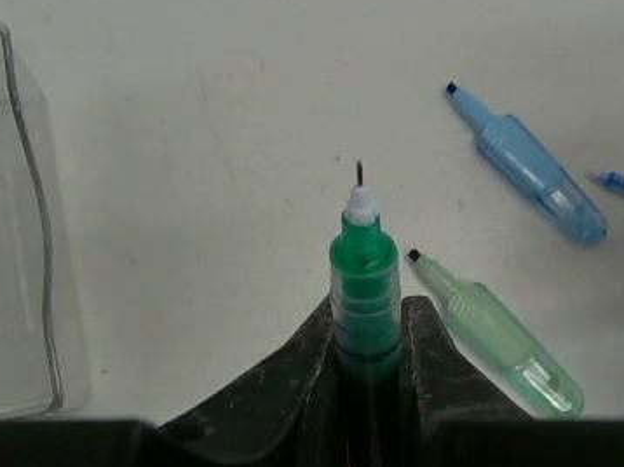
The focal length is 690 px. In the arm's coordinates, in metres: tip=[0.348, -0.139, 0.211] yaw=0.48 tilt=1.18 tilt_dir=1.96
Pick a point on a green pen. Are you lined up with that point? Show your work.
Green pen: pixel (365, 265)
Spot straight below the gripper: (309, 375)
Offset right in the picture ≈ -0.013 m, ignoring height (the point only appears right of the landing spot because of the viewpoint)
Offset up in the picture ≈ -0.004 m
Picture right, in the arm's axes = (cos(yaw), sin(yaw)) = (cos(0.48), sin(0.48)) = (0.887, 0.462)
Picture up, in the arm's axes = (-sin(yaw), cos(yaw)) = (-0.462, 0.887)
Move = offset right × picture right + offset up × picture up = -0.013 × (0.887, 0.462) + (-0.004) × (-0.462, 0.887) = (-0.010, -0.010) m
Target = tip + move = (0.348, -0.139) + (-0.010, -0.010) = (0.338, -0.149) m
Length of the move = √((-0.010)² + (-0.010)²) = 0.014 m
Lined up (within 0.02 m)? 0.014 < 0.02, so yes
